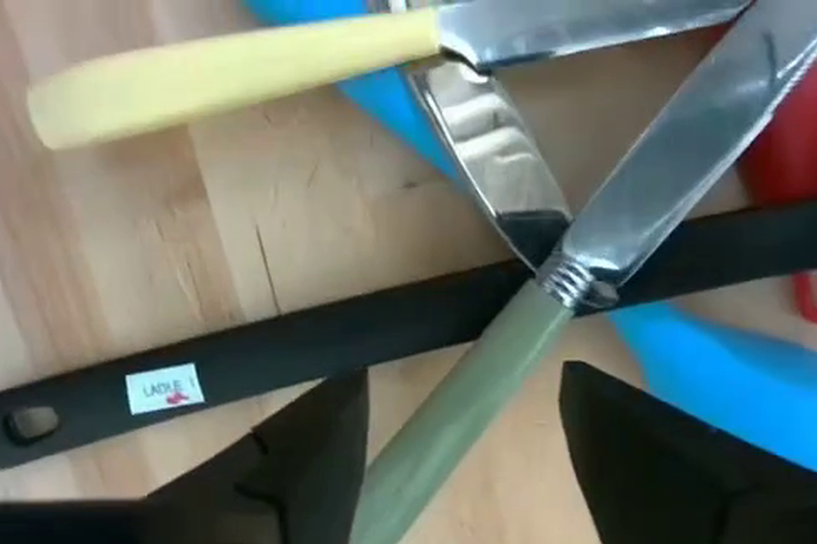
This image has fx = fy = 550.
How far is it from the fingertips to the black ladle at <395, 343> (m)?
My estimate: 0.044 meters.
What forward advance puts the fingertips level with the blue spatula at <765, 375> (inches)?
Something like 1.2 inches.
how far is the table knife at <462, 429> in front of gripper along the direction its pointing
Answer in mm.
Looks like 11 millimeters.
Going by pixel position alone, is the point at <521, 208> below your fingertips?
No.
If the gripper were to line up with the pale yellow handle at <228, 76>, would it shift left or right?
I'm going with left.
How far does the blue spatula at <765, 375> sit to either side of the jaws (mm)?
79 millimeters to the right, roughly.
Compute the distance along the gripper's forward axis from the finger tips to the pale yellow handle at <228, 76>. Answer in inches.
Approximately 1.6 inches.
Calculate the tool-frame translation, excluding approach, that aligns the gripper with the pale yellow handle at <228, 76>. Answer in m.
Move 0.056 meters to the left and 0.059 meters up.
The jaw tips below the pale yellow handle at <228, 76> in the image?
Yes.
